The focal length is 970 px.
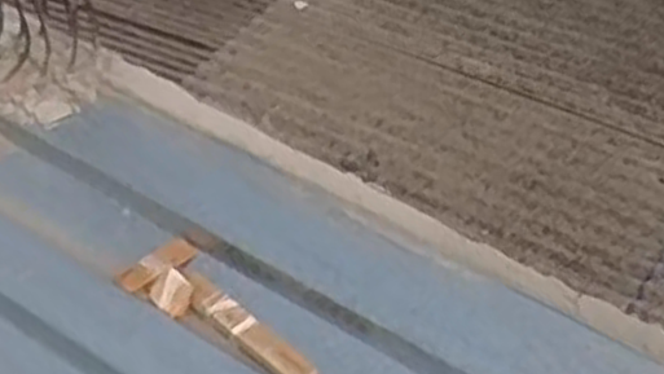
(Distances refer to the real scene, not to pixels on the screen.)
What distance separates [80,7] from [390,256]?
1056mm

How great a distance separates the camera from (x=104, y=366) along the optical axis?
6.019 ft

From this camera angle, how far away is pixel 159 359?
181.9 cm

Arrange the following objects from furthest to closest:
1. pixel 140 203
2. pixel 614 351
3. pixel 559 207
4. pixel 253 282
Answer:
pixel 559 207 > pixel 140 203 > pixel 253 282 > pixel 614 351

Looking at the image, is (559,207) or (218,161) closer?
(218,161)

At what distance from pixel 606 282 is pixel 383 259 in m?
0.897

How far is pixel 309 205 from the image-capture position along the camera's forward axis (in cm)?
207.6

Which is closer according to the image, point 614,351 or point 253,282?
point 614,351

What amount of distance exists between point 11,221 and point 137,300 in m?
0.391

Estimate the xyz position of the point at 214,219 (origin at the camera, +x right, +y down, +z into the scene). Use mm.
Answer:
(-242, 66, 2052)

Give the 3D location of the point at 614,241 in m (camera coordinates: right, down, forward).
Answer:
(0.784, 0.153, 2.652)

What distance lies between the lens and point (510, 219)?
9.114ft

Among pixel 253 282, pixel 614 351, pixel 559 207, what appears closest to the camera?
pixel 614 351

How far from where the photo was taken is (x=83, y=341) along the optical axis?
1.880 meters

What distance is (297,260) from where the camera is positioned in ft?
6.362

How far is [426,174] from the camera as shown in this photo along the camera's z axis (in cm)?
296.5

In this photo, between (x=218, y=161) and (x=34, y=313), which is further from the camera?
(x=218, y=161)

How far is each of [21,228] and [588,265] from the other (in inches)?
56.63

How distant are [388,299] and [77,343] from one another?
586 millimetres

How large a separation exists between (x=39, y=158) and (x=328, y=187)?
0.648 m

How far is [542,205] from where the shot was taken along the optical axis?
9.148ft

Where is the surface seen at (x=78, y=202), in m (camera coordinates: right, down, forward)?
(-0.538, 0.032, 2.137)

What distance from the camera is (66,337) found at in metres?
1.890
